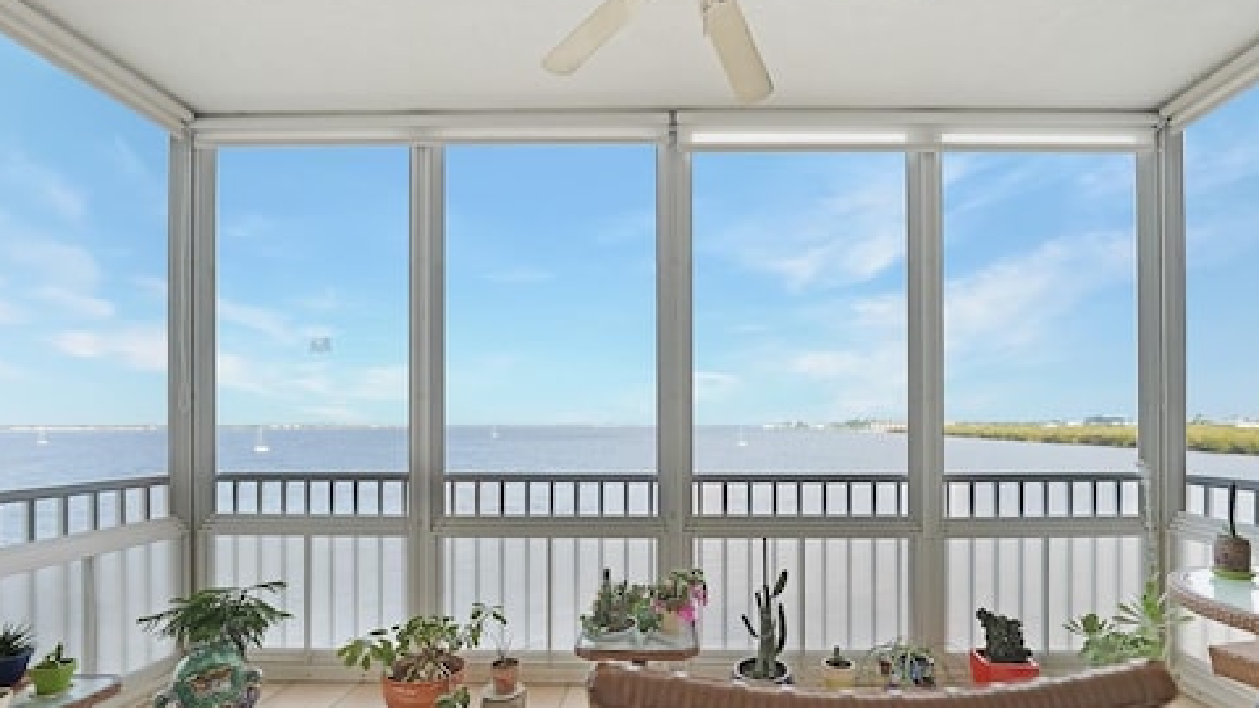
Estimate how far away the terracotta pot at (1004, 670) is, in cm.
275.1
